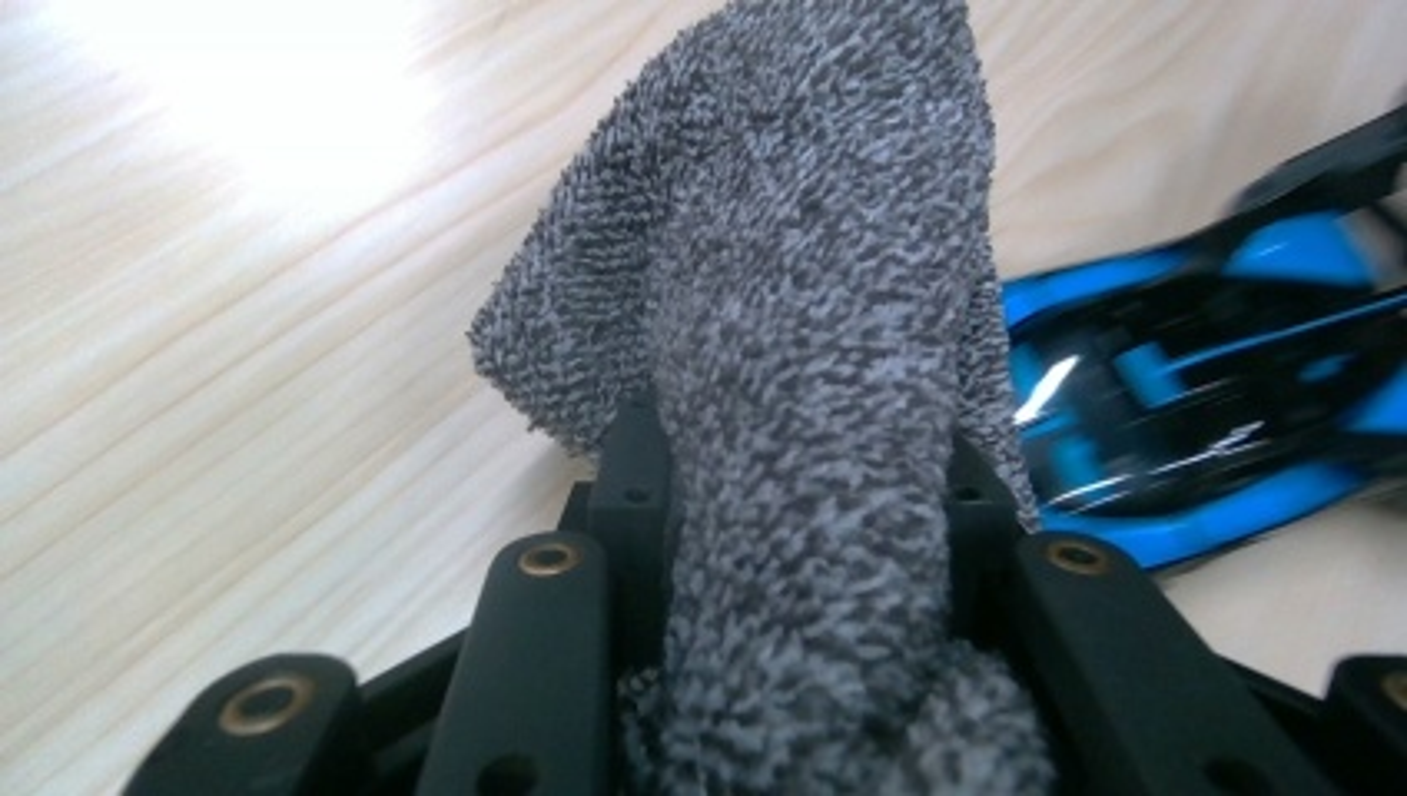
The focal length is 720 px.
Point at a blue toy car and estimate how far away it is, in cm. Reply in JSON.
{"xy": [1209, 349], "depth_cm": 13.2}
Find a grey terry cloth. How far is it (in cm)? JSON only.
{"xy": [748, 273], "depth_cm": 7.5}
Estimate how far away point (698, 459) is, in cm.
7.2
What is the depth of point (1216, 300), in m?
0.141
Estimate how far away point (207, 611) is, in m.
0.127
